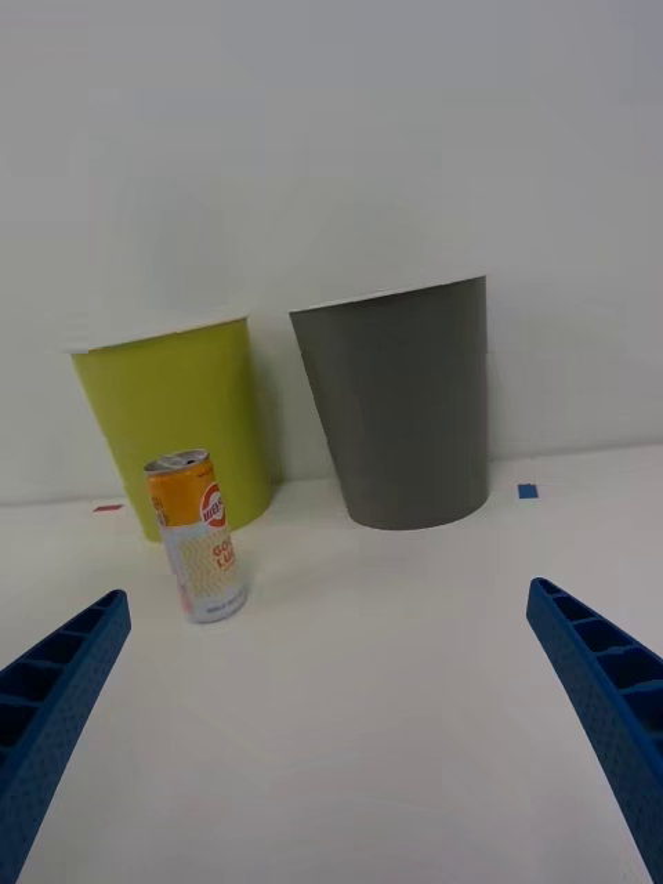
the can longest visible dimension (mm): 139
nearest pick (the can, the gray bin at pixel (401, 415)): can
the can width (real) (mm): 53
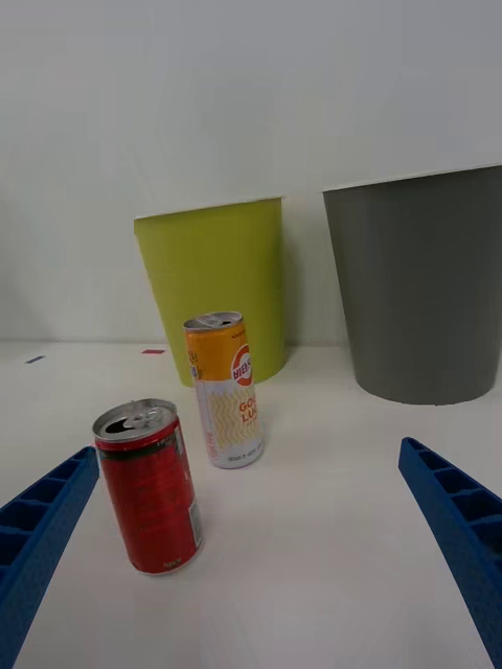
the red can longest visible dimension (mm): 113
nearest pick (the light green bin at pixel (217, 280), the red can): red can
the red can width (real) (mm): 51
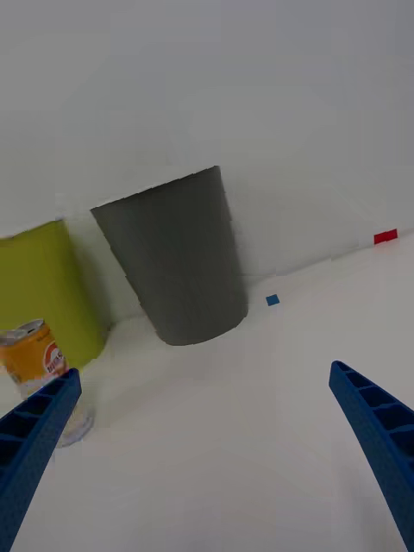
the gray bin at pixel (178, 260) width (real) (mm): 165
